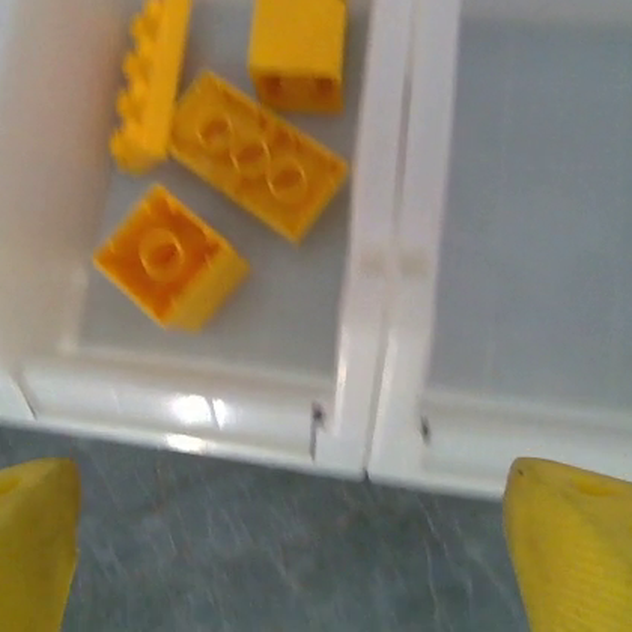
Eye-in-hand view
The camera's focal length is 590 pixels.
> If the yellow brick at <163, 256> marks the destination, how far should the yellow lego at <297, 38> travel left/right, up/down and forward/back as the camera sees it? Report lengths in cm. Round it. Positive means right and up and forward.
[-4, -7, -1]
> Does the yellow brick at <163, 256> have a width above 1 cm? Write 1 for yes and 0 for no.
1
